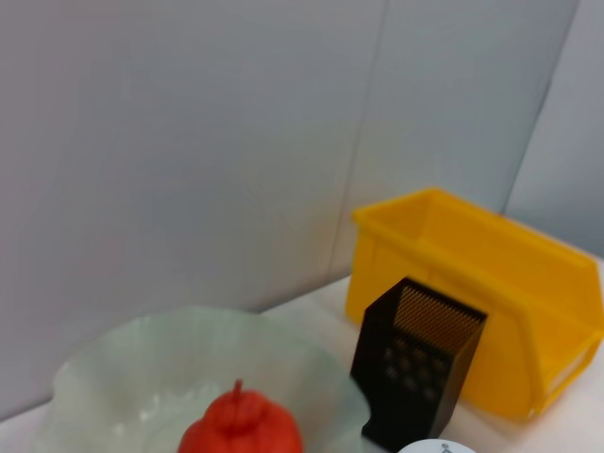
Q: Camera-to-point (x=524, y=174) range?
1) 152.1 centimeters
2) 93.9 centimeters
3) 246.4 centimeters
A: 2
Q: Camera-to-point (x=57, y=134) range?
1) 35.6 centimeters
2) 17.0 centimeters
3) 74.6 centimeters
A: 1
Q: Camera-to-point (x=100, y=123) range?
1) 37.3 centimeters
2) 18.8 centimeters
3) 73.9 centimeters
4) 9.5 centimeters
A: 1
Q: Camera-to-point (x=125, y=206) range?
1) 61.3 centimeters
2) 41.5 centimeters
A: 2
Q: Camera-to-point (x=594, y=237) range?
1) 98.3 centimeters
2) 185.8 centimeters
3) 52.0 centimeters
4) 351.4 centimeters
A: 1
